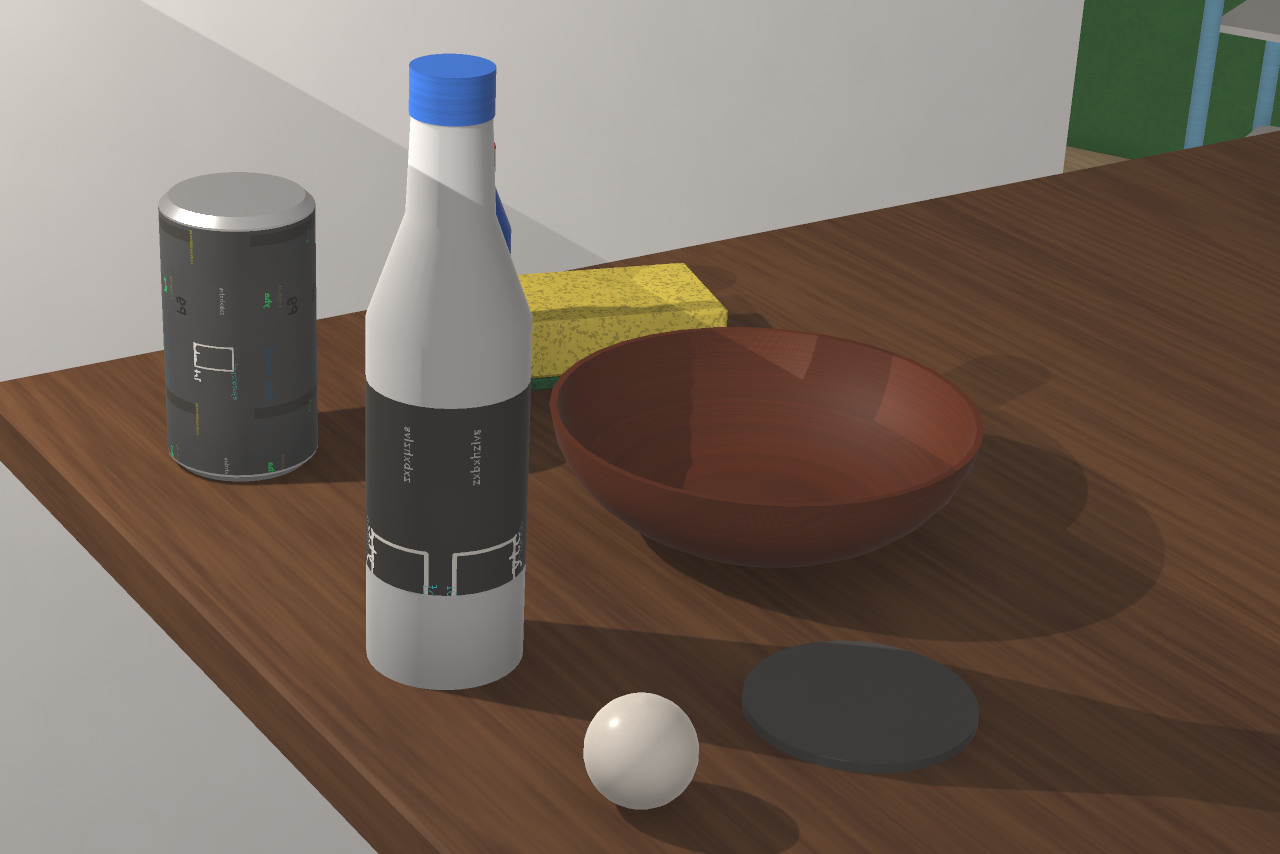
(1) How far does pixel 141,320 lie from the point of view of this shot? Reply in plain English.
Solution: Close to 1488 millimetres.
(2) Identify whichever of the can at 239,324 and the ball at 641,751 lies farther from the camera. Reply in plain English.
Solution: The can is deeper.
(3) Give the depth of the bottle at 447,404 relative to the camera. Reply in plain English.
Solution: Roughly 845 millimetres from the viewpoint.
(4) What is the true 3D distance from the coaster at 860,706 to the can at 239,324? Reply in plain English.
Solution: I'd say 315 millimetres.
(5) From this vantage point, how far off is pixel 190,266? Reply in plain English.
Solution: 1003 millimetres, roughly.
(6) i need the depth for the coaster at 860,706
Reply in plain English.
Solution: Estimated at 889 millimetres.
(7) Distance of the bottle at 447,404 relative to the ball at 641,751? Reply in plain English.
Solution: I'd say 141 millimetres.
